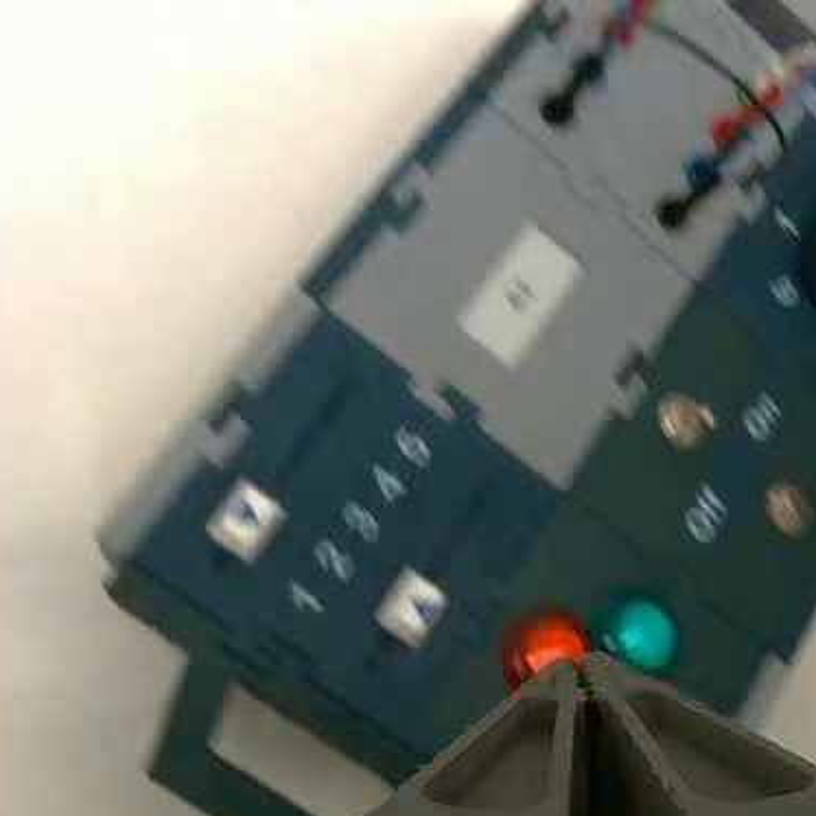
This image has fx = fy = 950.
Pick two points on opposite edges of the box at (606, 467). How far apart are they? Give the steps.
Physical span: about 21.7 cm
Edge pixels: (330, 244), (806, 629)
Span in the image = sqrt((806 - 330)^2 + (629 - 244)^2) = 612 px
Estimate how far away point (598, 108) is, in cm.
34.8
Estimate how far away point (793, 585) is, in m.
0.354
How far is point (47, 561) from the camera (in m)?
0.336
